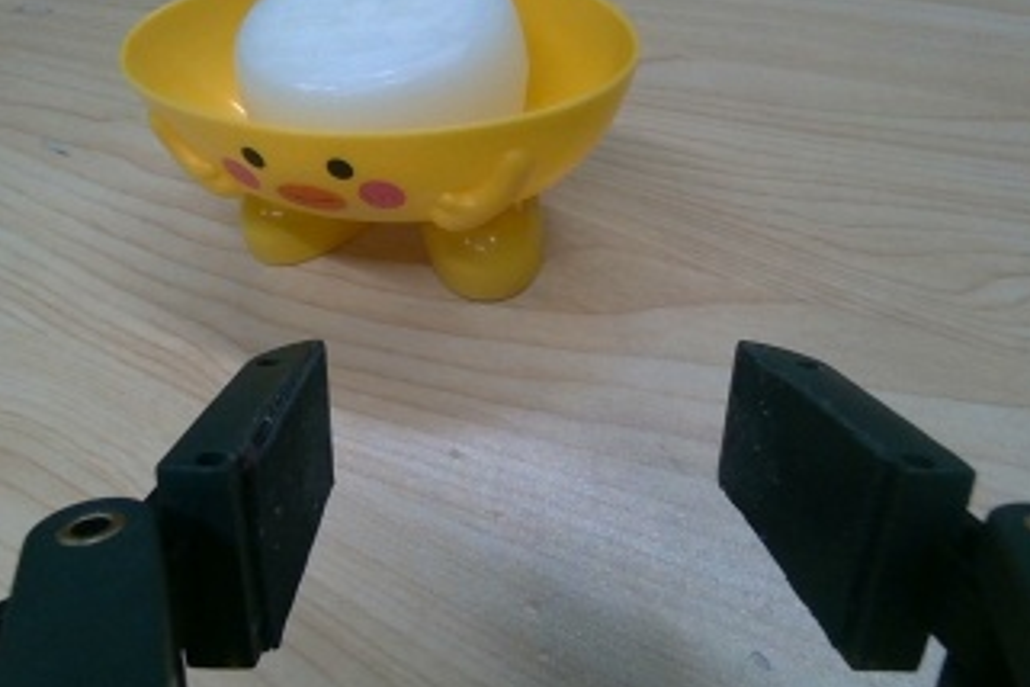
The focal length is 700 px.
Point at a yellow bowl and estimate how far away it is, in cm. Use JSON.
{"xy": [454, 181], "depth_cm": 14.3}
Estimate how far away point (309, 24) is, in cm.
14.6
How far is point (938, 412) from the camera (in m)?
0.147
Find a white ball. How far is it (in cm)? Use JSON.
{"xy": [364, 52], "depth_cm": 14.1}
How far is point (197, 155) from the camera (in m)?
0.164
